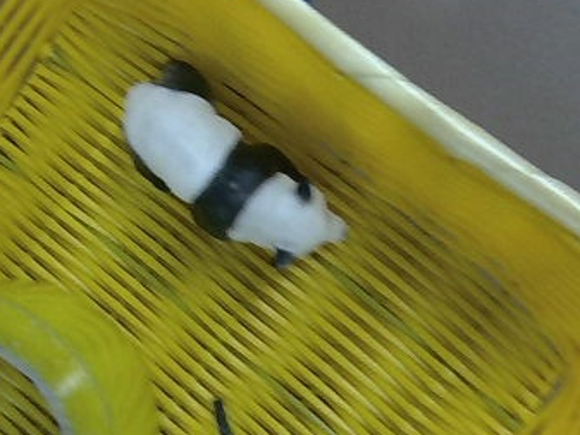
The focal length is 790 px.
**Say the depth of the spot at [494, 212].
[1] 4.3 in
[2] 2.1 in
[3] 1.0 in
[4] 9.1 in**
4

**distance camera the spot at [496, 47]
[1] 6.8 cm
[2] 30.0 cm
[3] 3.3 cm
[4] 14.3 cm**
2

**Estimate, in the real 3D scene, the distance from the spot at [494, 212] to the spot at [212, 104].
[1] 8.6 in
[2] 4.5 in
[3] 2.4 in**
2

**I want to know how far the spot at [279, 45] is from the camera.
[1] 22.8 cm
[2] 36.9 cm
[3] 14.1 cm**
1

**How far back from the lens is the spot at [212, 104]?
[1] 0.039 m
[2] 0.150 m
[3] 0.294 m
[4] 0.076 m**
3

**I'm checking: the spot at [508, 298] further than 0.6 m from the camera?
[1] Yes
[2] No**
2

